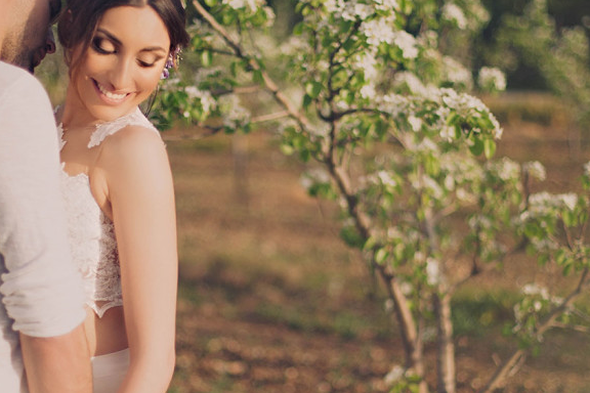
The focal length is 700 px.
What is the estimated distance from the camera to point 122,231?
131cm

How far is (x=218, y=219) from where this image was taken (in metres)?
11.3

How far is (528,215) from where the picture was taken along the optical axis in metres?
2.74

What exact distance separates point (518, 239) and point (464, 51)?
5.64 metres

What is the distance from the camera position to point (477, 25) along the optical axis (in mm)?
4309

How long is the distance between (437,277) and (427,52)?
3.29ft

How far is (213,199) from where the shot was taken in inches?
500

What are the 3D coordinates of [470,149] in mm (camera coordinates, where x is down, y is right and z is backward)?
(-162, 617, -2480)

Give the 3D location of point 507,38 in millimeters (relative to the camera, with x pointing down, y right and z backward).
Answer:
(-2643, 3562, -11933)

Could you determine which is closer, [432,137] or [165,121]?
[165,121]

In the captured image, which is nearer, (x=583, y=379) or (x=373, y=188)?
(x=373, y=188)

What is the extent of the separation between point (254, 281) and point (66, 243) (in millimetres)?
7276

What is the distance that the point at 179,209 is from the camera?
1174 centimetres

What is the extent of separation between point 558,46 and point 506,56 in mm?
1223

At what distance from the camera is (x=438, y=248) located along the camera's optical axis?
371 centimetres

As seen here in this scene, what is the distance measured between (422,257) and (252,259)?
5.92 meters

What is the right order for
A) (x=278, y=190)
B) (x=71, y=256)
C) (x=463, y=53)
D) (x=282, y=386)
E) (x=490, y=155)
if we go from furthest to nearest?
(x=278, y=190) > (x=463, y=53) > (x=282, y=386) > (x=490, y=155) > (x=71, y=256)

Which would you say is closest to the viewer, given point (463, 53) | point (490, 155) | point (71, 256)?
point (71, 256)

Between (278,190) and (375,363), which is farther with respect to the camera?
(278,190)

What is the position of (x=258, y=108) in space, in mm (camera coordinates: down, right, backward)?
(-1574, -657, -12768)

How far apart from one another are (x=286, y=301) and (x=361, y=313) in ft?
2.93

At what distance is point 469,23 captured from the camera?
4202 mm

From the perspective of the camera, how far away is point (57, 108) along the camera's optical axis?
66.6 inches
